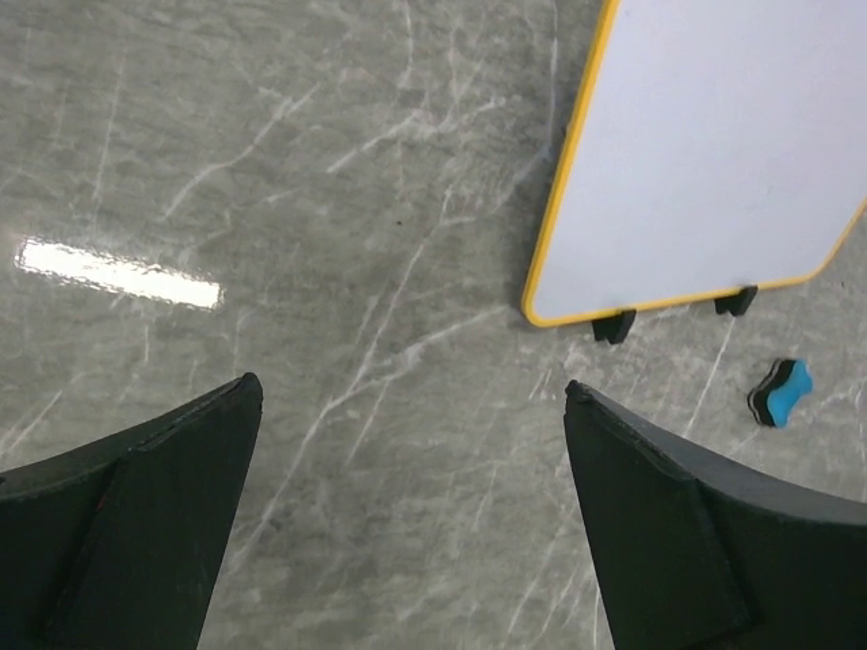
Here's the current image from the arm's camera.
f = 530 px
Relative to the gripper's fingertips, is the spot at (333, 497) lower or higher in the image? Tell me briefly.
In the image, the spot at (333, 497) appears lower than the gripper's fingertips.
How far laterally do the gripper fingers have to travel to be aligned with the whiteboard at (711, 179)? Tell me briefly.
My estimate is 19.2 centimetres to the right.
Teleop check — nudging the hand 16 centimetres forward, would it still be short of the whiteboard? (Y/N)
Y
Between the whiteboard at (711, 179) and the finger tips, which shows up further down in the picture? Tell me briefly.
In the picture, the finger tips appear further down.
